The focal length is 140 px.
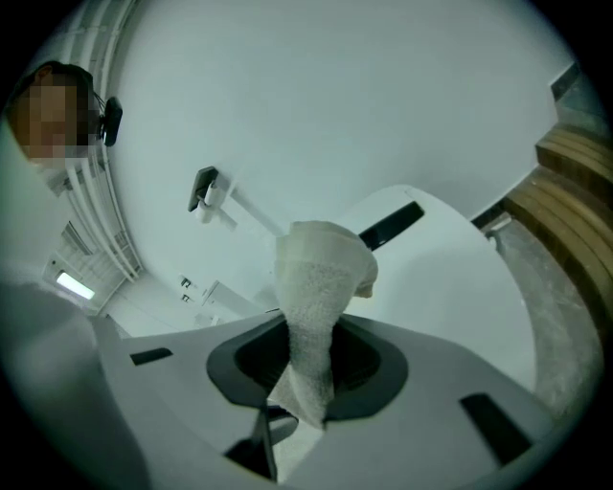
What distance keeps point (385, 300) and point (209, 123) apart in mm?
849

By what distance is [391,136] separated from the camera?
0.36 metres

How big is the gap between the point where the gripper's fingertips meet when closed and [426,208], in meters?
0.29

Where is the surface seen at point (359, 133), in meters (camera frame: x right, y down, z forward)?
(0.164, -0.354, 0.386)

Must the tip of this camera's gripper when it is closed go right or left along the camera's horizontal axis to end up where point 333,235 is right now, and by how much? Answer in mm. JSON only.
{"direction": "right", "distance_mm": 23}

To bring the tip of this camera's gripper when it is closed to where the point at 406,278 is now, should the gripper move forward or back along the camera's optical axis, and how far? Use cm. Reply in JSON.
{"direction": "forward", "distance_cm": 9.4}

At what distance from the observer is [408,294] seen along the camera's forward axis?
18.4 cm

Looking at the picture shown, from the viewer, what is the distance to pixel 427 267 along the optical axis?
183 mm

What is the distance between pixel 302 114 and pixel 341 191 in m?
0.31

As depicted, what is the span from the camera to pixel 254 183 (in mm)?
583

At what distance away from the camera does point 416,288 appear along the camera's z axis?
18.0 centimetres

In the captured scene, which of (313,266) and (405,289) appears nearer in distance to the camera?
(313,266)

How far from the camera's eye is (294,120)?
1.318 ft

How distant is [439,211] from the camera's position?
20.8cm

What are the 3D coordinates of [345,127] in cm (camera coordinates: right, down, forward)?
(11.7, -37.2, 38.5)

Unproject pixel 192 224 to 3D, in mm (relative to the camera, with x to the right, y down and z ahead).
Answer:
(-819, -136, 863)

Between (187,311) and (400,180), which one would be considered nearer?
(400,180)

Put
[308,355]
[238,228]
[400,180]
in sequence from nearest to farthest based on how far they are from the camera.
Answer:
1. [308,355]
2. [400,180]
3. [238,228]

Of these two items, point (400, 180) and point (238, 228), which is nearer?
point (400, 180)

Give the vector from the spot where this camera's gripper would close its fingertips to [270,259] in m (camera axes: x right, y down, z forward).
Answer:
(-0.230, 0.049, 0.775)

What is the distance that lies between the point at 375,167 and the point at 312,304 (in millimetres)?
518

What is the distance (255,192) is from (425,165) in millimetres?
686

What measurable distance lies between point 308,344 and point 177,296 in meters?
3.91

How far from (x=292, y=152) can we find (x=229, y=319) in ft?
3.51

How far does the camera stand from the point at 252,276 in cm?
105.7

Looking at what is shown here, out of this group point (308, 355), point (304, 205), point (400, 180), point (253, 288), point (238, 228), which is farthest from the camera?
point (253, 288)

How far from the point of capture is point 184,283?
65.00 inches
